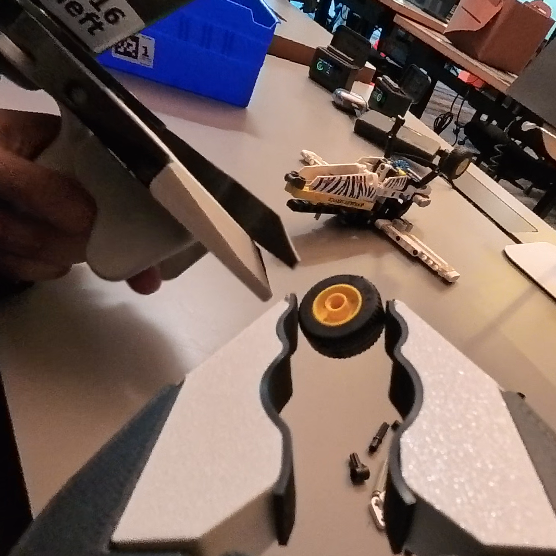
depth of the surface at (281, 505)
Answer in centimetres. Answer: 6.7 cm.
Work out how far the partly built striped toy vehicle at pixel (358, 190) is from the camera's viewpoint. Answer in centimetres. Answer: 39.0 cm.
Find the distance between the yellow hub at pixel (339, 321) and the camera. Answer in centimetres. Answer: 14.1 cm.
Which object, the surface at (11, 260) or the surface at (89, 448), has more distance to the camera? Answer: The surface at (11, 260).
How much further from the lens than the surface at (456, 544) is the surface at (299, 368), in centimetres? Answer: 20.4 cm.
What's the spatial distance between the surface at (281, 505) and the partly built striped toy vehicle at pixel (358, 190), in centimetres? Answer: 35.0 cm.
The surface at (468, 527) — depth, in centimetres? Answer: 5.6 cm.
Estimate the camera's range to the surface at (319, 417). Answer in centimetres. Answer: 23.4 cm.
